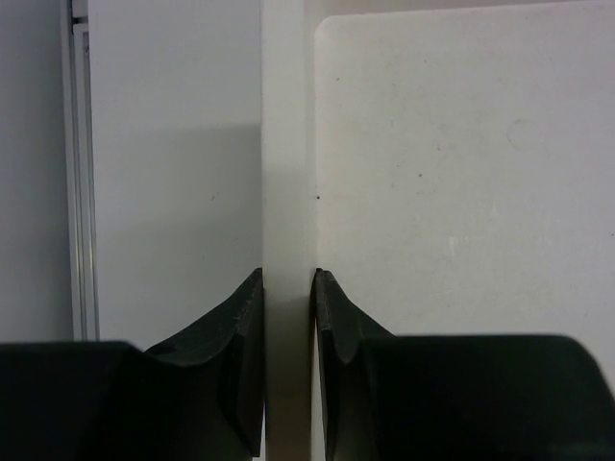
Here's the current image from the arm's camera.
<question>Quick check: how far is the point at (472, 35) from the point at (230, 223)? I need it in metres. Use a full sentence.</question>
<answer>The distance separating the point at (472, 35) and the point at (230, 223) is roughly 0.308 metres.</answer>
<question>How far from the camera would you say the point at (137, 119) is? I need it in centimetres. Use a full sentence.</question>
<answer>Relative to the camera, the point at (137, 119) sits at a depth of 41.9 centimetres.</answer>
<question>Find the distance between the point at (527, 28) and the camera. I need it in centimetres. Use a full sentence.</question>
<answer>The camera sees the point at (527, 28) at a depth of 14.5 centimetres.</answer>
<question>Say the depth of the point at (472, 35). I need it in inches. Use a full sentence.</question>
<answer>Along the camera's viewing axis, the point at (472, 35) is 5.8 inches out.</answer>
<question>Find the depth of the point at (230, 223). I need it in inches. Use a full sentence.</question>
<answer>The distance from the camera to the point at (230, 223) is 16.0 inches.</answer>
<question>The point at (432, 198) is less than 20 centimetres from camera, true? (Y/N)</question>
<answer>Y.</answer>
